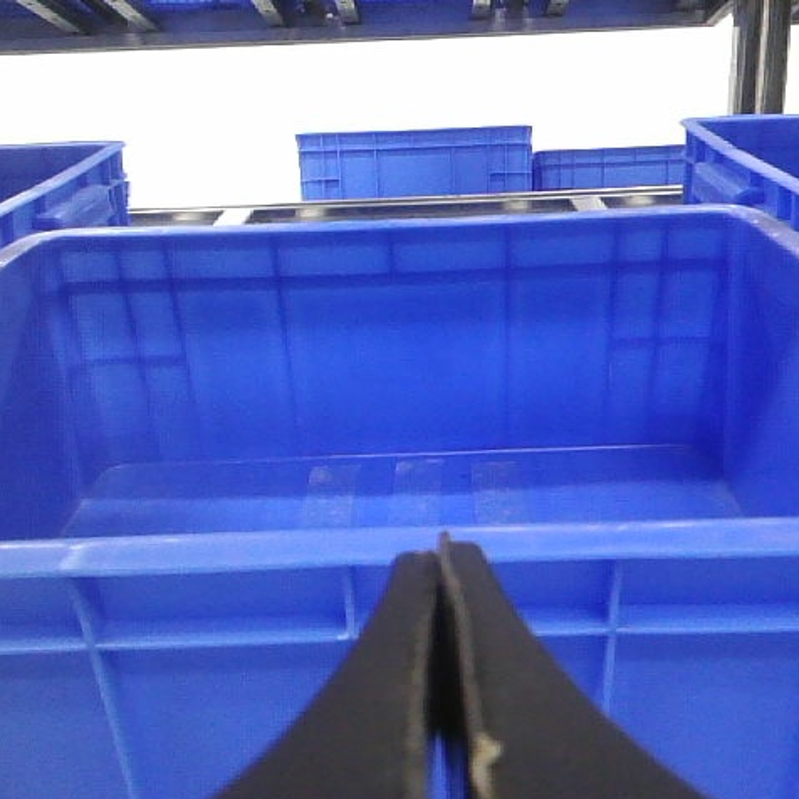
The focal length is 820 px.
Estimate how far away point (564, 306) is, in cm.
50.7
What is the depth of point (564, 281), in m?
0.500
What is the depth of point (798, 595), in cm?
21.6
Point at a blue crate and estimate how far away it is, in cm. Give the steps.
Pixel: (437, 160)
Endpoints: (302, 167), (531, 158)
Span in the image = √((531 − 302)² + (167 − 158)²) = 229 px
True span ≈ 42.5 cm
Distance from the camera = focal length × true span ÷ span in the image = 820 × 42.5 ÷ 229 = 152.2 cm
